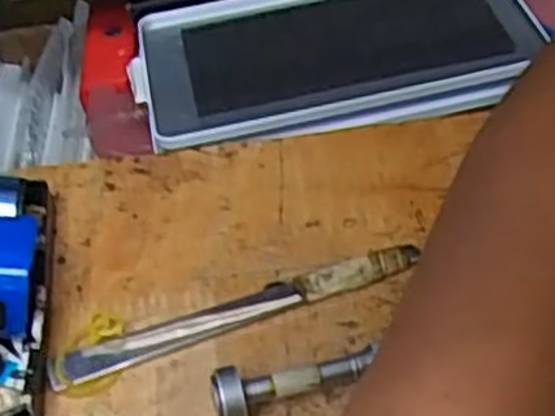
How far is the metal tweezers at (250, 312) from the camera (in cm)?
31.0
